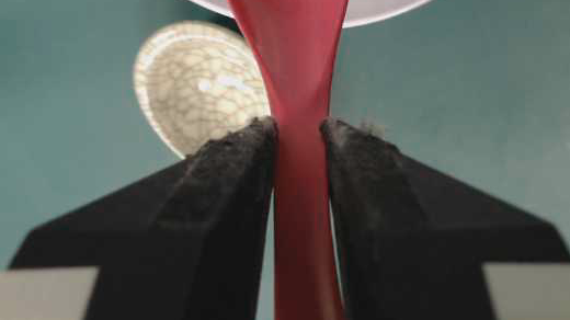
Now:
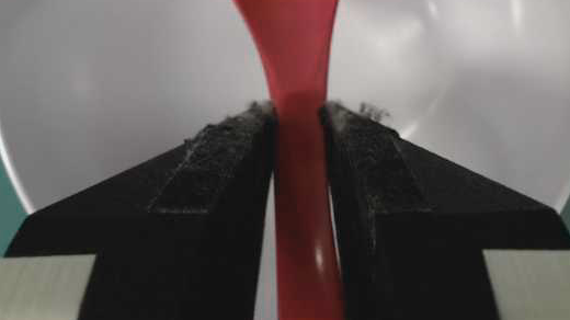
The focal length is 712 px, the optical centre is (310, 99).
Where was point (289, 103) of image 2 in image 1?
moved
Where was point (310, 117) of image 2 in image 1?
moved
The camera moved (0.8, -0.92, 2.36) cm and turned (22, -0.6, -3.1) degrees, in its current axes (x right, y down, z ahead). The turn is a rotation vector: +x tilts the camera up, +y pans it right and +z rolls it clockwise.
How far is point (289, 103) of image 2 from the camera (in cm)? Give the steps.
Same point in image 1: it moved, so can't triangulate
Depth ≈ 17.0 cm
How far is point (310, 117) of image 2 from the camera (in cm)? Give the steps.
Same point in image 1: it moved, so can't triangulate
Depth ≈ 16.8 cm
